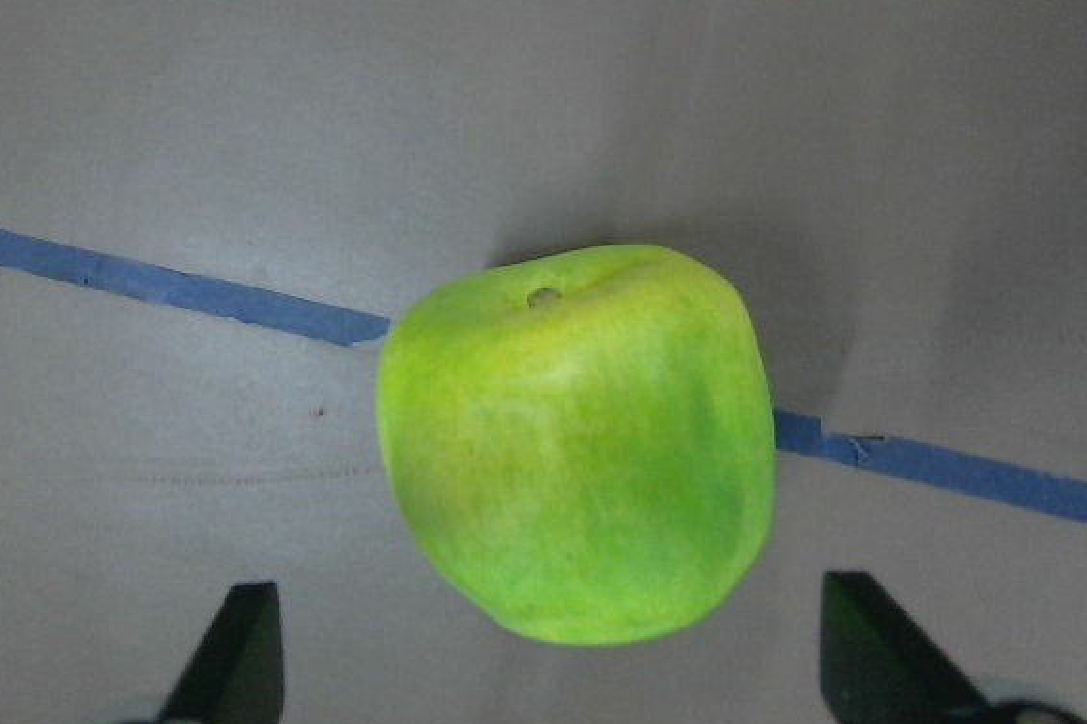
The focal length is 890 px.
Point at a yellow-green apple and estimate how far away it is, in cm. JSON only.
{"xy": [572, 438], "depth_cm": 15.5}
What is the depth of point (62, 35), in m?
0.23
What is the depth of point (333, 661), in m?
0.25
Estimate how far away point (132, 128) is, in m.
0.23
